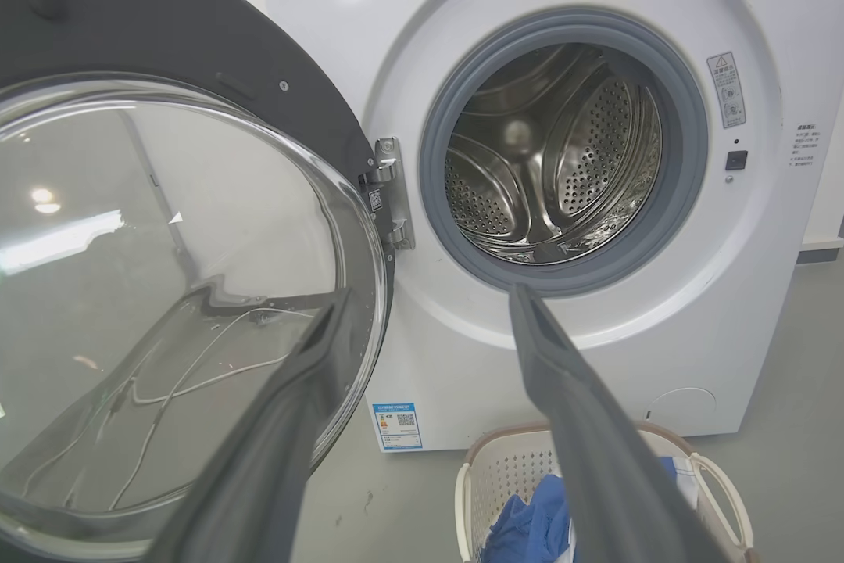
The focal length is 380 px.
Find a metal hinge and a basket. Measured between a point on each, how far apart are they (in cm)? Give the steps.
Metal hinge: at (381, 182), depth ≈ 43.2 cm
Basket: at (510, 458), depth ≈ 55.1 cm
Difference in the image plane ≈ 40.6 cm
Depth difference = 55.1 - 43.2 = 11.9 cm
Distance = sqrt(difference in the image plane^2 + depth difference^2) = sqrt(40.6^2 + 11.9^2) = 42.3 cm
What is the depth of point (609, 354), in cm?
55.0
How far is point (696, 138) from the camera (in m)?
0.431
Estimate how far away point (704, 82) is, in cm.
40.6
